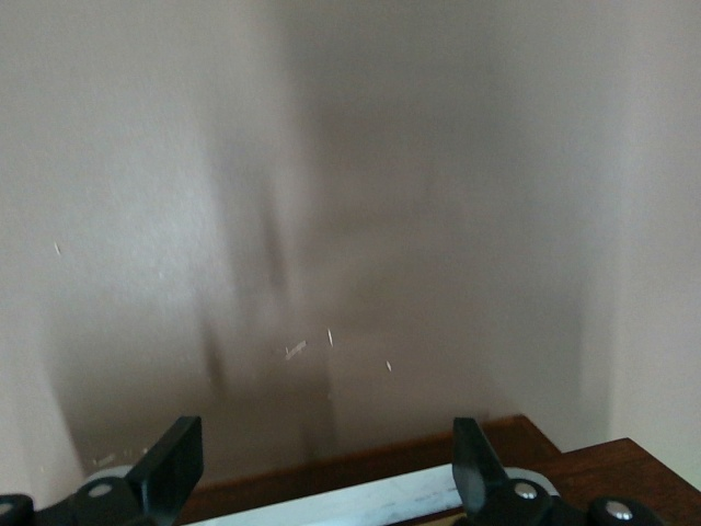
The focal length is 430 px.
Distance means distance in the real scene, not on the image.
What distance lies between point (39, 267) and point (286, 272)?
0.139 m

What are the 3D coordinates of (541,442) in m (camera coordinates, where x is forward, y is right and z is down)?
(0.293, 0.130, 0.121)

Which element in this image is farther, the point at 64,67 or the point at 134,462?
the point at 134,462

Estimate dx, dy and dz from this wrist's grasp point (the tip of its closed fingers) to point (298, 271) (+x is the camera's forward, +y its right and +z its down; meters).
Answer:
(0.103, -0.024, -0.060)

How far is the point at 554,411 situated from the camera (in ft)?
1.079

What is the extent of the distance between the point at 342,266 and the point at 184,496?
16.2 centimetres

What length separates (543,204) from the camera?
11.24 inches

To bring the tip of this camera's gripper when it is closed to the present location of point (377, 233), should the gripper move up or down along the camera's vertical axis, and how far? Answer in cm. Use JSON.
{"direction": "up", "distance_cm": 8.4}

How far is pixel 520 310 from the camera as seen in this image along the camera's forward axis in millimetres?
302

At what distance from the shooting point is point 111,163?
0.233 meters

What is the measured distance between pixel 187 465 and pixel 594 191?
0.292 meters

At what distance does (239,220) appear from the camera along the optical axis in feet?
0.831

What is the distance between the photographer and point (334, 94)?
9.67 inches

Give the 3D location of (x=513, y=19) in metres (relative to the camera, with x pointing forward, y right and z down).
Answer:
(0.253, 0.096, -0.149)

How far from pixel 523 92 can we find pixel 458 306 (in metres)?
0.143

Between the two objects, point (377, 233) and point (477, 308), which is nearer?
point (377, 233)

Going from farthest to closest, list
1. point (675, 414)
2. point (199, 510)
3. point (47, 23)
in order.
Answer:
point (675, 414) → point (199, 510) → point (47, 23)

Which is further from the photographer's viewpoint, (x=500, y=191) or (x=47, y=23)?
(x=500, y=191)

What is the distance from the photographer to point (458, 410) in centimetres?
31.3

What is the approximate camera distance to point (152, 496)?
11.6cm

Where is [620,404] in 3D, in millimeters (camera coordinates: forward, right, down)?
(339, 215, 110)

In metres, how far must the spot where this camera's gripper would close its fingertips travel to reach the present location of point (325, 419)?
0.139

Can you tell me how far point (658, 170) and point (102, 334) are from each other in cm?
38.3

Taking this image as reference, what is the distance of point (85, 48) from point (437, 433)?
32.5 cm

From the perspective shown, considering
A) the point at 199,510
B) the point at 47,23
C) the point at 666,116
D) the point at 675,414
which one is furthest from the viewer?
the point at 675,414

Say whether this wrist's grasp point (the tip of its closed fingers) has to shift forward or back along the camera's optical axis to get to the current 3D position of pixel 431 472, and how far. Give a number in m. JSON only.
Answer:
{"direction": "forward", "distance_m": 0.088}

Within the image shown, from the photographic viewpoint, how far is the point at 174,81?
22.9cm
